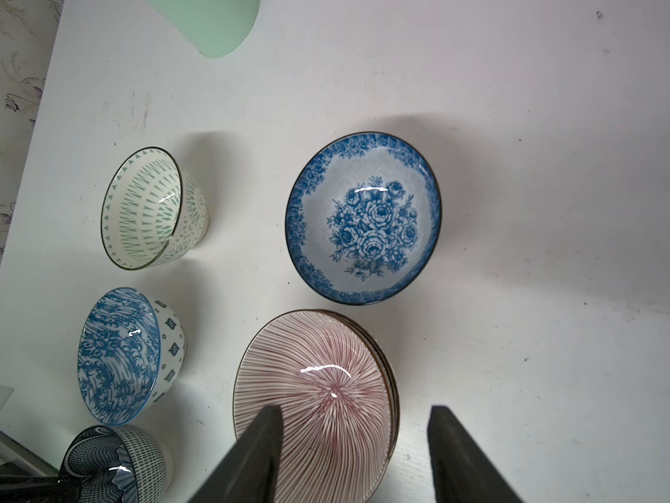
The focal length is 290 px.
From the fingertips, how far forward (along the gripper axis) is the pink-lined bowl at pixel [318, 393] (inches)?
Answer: 3.7
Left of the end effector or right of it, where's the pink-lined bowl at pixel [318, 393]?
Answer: left
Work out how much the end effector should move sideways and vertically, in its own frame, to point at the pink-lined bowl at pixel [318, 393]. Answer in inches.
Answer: 1.0 to the left; 4.0 down
